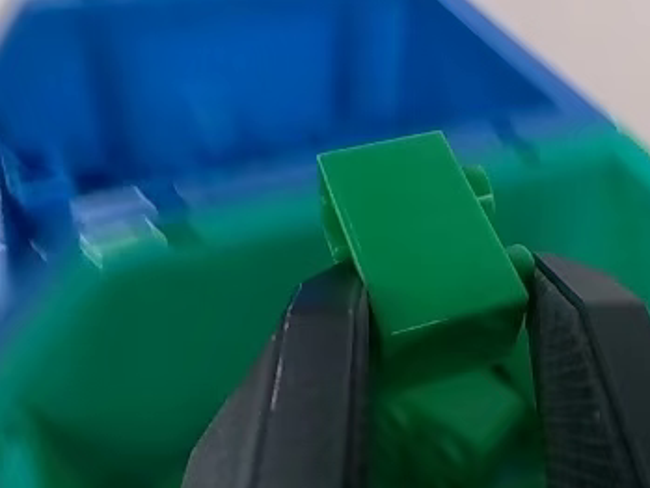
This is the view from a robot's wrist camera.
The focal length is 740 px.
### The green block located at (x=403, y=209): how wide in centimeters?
1.8

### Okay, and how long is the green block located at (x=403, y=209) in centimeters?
3.3

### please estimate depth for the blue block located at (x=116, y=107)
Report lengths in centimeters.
25.5

